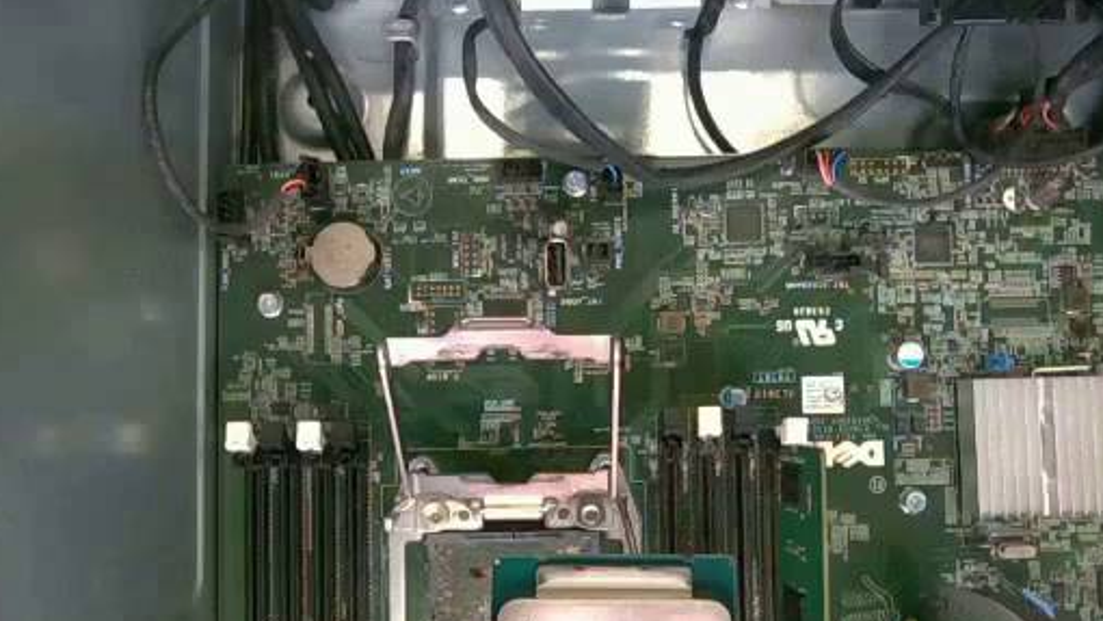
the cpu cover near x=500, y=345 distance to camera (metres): 0.26
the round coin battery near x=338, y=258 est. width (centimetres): 2
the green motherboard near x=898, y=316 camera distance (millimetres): 262
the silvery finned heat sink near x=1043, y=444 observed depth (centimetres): 25
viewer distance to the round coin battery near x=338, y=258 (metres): 0.26
